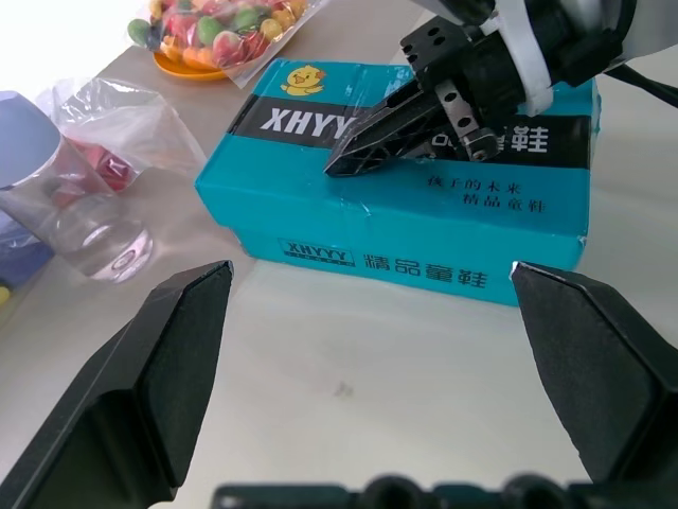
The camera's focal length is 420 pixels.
Compared with pixel [65, 234], pixel [136, 37] is farther from the lens by 21.1 cm.
The distance separating pixel [302, 108] and the shoebox at [319, 169] is roughly 6.3 cm.
Looking through the camera, the shoebox at [319, 169] is about 24.7 cm away.
In this image, the depth of pixel [302, 108] is roughly 28.4 cm.
Seen from the camera, pixel [456, 38] lies at a depth of 18.3 cm.
